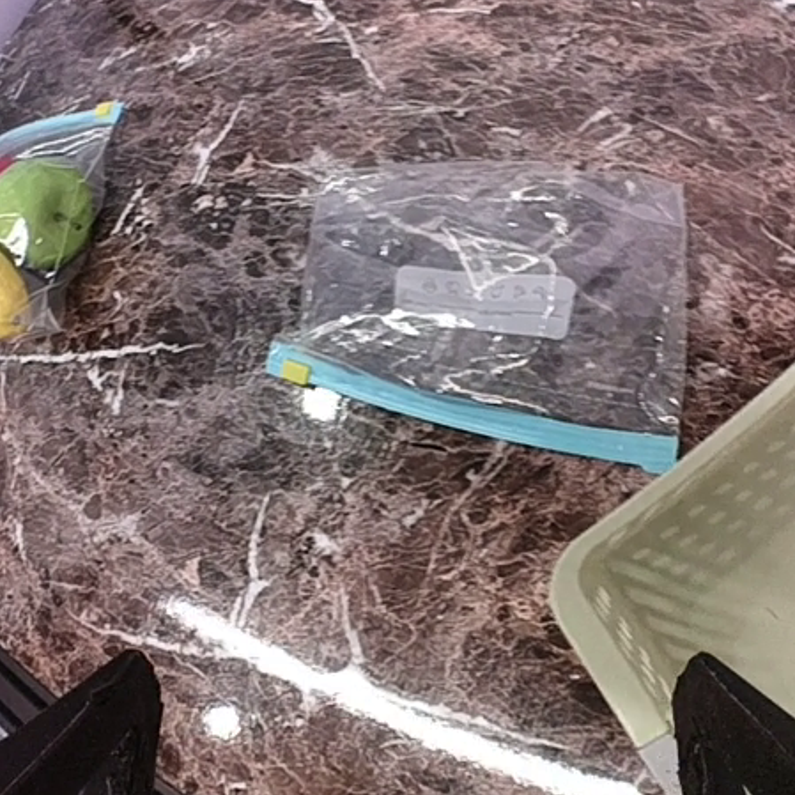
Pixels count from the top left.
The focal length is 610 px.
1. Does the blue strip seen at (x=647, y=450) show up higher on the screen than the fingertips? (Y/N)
Y
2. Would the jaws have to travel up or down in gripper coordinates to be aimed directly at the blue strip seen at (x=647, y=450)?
Down
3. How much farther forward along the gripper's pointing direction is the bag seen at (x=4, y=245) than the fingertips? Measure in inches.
About 10.8 in
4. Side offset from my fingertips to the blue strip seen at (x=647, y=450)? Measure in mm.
Right by 97 mm
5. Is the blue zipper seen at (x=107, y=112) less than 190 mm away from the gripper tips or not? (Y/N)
N
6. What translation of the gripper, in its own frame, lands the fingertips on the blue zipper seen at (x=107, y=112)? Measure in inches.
Left by 8.0 in / up by 4.2 in / forward by 12.5 in
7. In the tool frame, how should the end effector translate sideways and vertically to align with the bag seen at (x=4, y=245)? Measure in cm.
Left by 27.2 cm / up by 3.1 cm
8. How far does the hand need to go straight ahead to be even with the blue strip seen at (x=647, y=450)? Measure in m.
About 0.147 m
